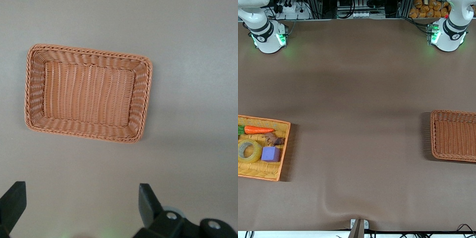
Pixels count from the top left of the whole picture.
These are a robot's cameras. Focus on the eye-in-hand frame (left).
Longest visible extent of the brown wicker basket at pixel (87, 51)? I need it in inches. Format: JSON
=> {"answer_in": 13.5}
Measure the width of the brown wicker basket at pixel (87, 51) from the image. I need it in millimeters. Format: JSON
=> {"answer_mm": 241}
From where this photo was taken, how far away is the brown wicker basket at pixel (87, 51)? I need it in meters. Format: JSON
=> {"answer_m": 0.514}
